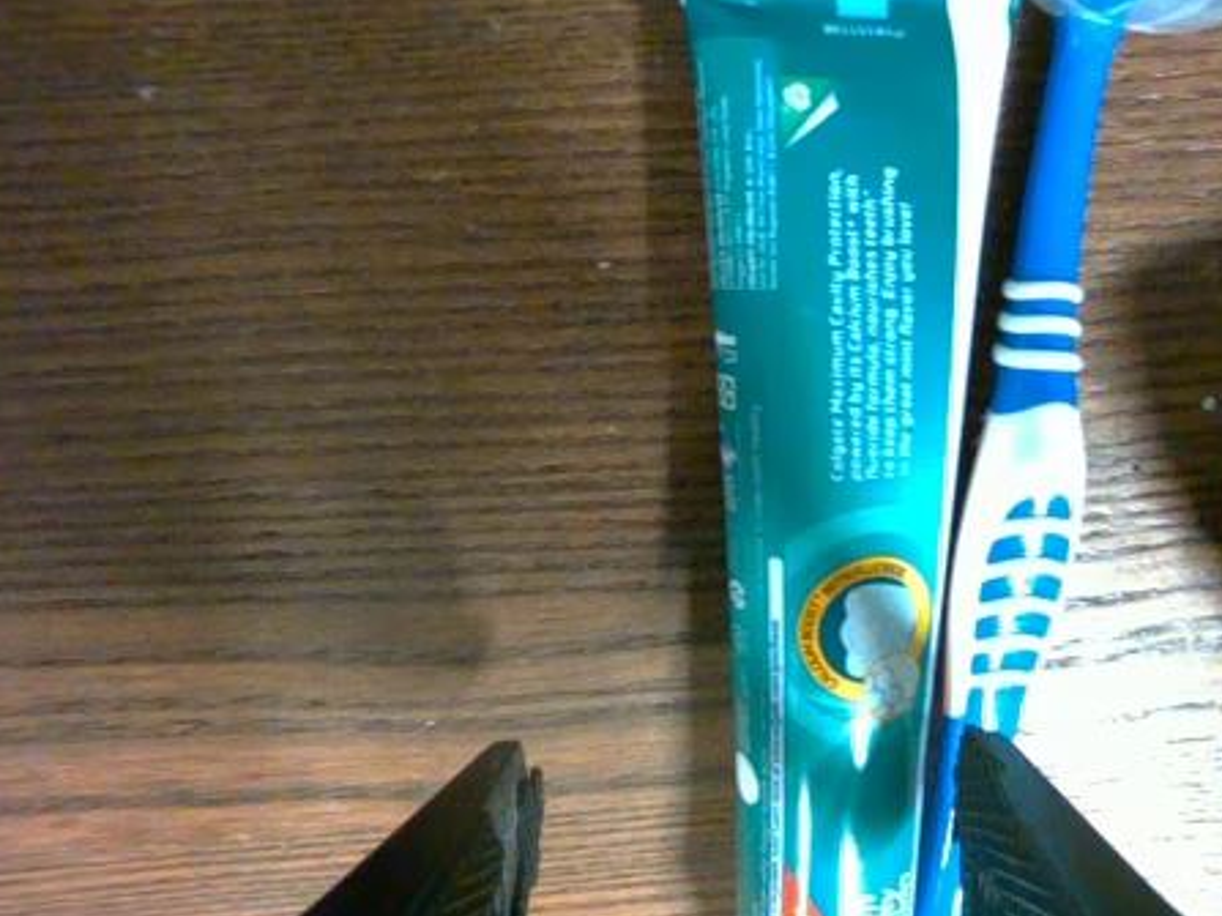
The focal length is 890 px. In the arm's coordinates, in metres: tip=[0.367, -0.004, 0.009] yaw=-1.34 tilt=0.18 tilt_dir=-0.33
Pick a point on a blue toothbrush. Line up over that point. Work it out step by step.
Blue toothbrush: pixel (1026, 485)
Where the gripper would land: (696, 698)
Offset right in the picture ≈ 0.034 m
Offset up in the picture ≈ 0.031 m
Picture right, in the arm's axes = (cos(yaw), sin(yaw)) = (cos(-1.34), sin(-1.34)) = (0.229, -0.973)
Picture up, in the arm's axes = (-sin(yaw), cos(yaw)) = (0.973, 0.229)
Move = offset right * picture right + offset up * picture up = 0.034 * (0.229, -0.973) + 0.031 * (0.973, 0.229) = (0.038, -0.026) m
New position = tip + move = (0.367, -0.004) + (0.038, -0.026) = (0.405, -0.030) m
Length of the move = sqrt(0.038^2 + (-0.026)^2) = 0.046 m
Lined up before the move (within 0.02 m)? 0.046 >= 0.02, so no
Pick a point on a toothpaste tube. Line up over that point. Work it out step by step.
Toothpaste tube: pixel (848, 66)
Where the gripper would land: (696, 698)
Offset right in the picture ≈ 0.013 m
Offset up in the picture ≈ 0.072 m
Picture right, in the arm's axes = (cos(yaw), sin(yaw)) = (cos(-1.34), sin(-1.34)) = (0.229, -0.973)
Picture up, in the arm's axes = (-sin(yaw), cos(yaw)) = (0.973, 0.229)
Move = offset right * picture right + offset up * picture up = 0.013 * (0.229, -0.973) + 0.072 * (0.973, 0.229) = (0.073, 0.004) m
New position = tip + move = (0.367, -0.004) + (0.073, 0.004) = (0.440, 0.000) m
Length of the move = sqrt(0.073^2 + 0.004^2) = 0.073 m
Lined up before the move (within 0.02 m)? 0.073 >= 0.02, so no
